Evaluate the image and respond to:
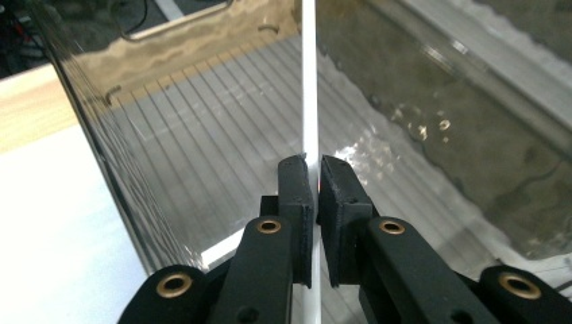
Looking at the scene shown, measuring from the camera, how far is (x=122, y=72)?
21.0 cm

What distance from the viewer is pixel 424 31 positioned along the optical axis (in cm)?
15.3

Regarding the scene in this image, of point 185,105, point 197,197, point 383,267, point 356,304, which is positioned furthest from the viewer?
point 185,105

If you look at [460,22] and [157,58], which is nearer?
[157,58]

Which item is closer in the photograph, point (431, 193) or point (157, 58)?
point (431, 193)

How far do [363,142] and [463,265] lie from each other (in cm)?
9.5

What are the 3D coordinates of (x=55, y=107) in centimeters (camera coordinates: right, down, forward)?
(-18.0, -4.3, 22.8)

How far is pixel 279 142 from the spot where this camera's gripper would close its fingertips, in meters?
0.091

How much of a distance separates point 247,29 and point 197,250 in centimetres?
17.7

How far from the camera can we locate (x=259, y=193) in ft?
0.600

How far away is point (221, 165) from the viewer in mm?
191

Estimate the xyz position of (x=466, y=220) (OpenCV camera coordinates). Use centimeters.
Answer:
(11.1, 3.6, 18.0)

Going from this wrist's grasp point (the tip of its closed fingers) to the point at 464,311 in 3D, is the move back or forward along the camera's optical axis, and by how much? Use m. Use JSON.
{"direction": "back", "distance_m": 0.067}

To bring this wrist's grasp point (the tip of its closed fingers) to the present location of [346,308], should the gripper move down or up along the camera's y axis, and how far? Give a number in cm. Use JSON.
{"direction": "down", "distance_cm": 7.0}

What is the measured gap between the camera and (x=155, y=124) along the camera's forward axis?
20.4 cm

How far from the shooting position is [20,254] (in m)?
0.161

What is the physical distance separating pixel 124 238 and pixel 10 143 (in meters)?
0.127

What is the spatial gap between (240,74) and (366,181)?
0.125 metres

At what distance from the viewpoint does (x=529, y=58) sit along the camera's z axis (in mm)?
252

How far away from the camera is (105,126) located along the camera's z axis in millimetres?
148

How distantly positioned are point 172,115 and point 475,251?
21.5 cm

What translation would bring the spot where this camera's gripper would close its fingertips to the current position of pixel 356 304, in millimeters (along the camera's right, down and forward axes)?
(28, 68, 41)

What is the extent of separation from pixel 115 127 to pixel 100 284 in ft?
0.323

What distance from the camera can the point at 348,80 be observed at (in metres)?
0.216

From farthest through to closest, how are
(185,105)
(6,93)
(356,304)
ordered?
(6,93)
(185,105)
(356,304)

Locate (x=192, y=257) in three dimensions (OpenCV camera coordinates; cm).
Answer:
(-5.3, 5.3, 16.4)

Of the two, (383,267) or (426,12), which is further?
(426,12)
